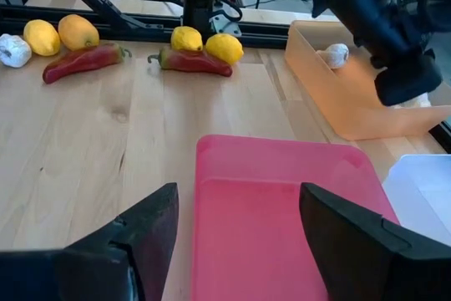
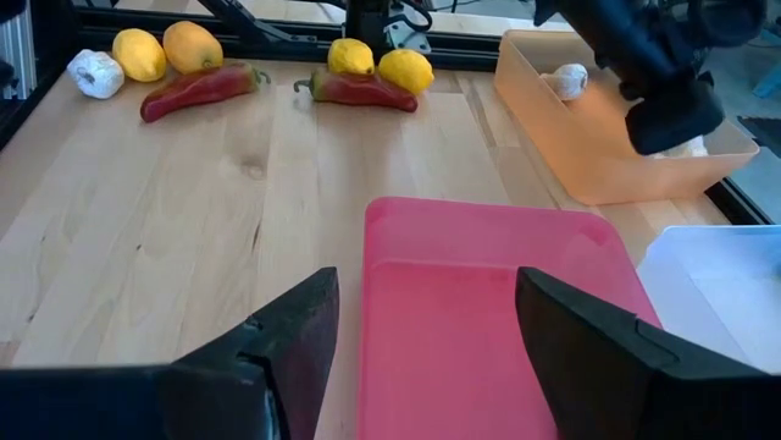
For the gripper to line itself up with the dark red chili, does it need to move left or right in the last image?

Left.

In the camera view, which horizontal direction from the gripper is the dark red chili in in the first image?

Left.

